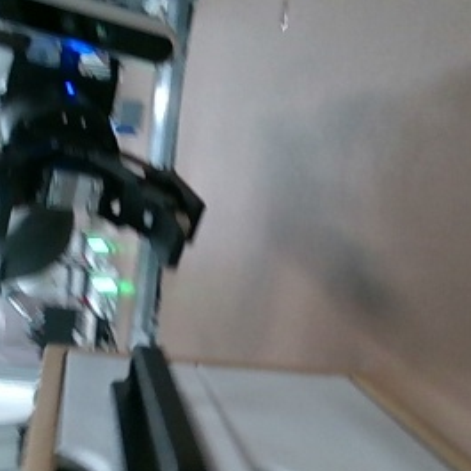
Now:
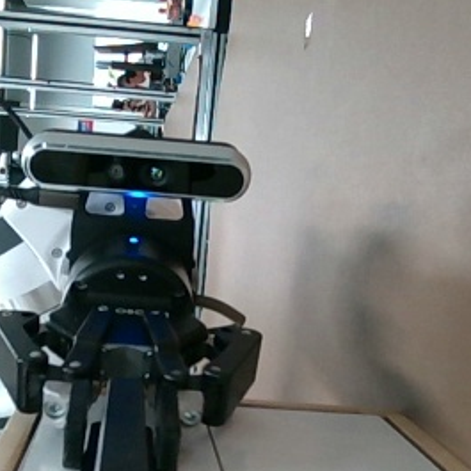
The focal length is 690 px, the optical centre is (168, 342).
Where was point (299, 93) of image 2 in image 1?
[272, 69]
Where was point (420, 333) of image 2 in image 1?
[381, 304]
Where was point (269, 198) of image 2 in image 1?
[238, 165]
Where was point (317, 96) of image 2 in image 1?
[290, 76]
